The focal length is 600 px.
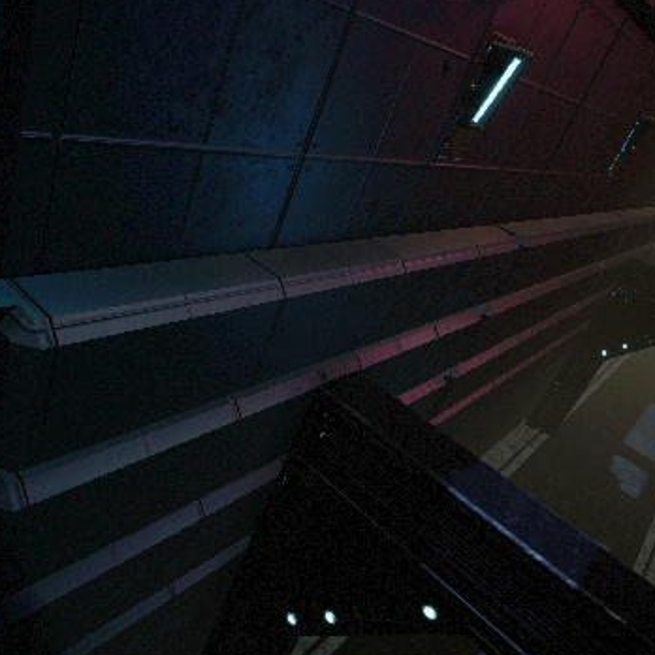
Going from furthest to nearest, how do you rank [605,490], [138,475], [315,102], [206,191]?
[605,490] → [138,475] → [315,102] → [206,191]

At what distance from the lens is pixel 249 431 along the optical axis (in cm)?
423

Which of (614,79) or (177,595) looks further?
(614,79)

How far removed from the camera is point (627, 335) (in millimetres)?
14676

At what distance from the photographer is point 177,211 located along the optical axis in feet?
9.29

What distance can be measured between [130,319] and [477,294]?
4656 millimetres

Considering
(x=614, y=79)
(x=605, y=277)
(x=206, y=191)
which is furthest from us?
(x=605, y=277)

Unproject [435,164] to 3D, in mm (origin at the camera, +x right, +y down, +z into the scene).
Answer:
(806, -1249, 4678)

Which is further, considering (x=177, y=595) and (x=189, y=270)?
(x=177, y=595)

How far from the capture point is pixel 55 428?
2669mm

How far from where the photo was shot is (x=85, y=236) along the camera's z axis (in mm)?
2487

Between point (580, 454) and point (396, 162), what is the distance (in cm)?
1399

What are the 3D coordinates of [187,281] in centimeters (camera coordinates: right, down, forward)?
(-76, -25, 314)

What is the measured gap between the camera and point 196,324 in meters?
3.07

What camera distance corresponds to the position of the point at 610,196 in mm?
10120

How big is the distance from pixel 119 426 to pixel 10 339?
865 millimetres

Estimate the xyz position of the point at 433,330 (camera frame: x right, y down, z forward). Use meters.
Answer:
(1.08, 0.02, 6.38)

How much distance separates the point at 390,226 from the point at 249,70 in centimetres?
216

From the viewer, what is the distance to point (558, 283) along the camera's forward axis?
9.90 m

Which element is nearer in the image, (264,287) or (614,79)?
(264,287)

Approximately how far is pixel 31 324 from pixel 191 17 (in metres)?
1.38

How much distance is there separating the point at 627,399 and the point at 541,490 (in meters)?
8.28

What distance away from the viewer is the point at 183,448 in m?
3.65
